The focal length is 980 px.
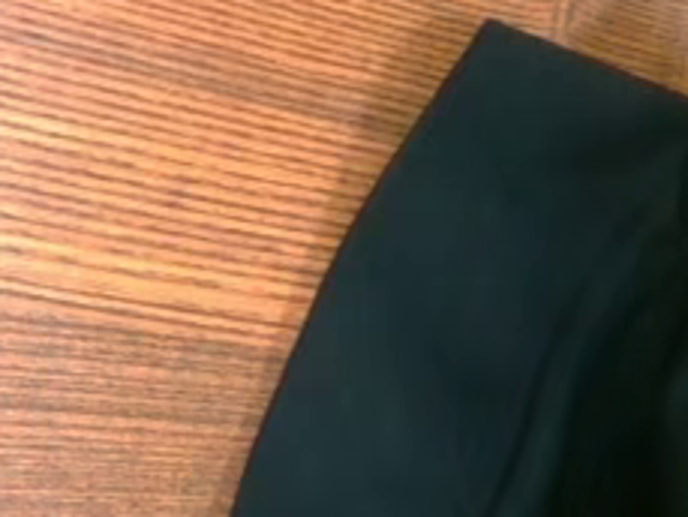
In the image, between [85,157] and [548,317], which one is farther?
[548,317]

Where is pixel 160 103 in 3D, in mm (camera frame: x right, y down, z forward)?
(-36, -31, 201)

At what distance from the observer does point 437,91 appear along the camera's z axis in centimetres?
21.4

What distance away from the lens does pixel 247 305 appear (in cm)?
21.0

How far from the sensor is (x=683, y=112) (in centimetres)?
22.8

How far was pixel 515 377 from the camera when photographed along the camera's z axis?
0.738ft

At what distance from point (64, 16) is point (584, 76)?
111mm

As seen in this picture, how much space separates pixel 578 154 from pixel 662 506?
0.091 metres

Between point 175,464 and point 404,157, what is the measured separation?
82 millimetres

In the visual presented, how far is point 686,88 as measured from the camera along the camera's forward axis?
23.1cm

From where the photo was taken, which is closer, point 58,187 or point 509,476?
point 58,187

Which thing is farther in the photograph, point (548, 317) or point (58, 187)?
point (548, 317)

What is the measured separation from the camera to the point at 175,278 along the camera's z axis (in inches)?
8.09

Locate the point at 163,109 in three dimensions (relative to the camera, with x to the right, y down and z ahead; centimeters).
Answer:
(-3.6, -3.0, 20.1)

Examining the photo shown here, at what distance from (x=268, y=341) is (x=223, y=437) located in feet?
0.075

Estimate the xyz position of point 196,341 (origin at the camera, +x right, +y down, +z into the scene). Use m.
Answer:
(-0.030, 0.017, 0.208)

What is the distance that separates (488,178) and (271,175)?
0.159 feet

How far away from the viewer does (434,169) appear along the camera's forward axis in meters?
0.215

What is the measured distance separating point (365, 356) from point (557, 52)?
8.0 centimetres

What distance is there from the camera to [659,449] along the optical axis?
0.768 ft

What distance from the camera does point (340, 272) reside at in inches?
8.36
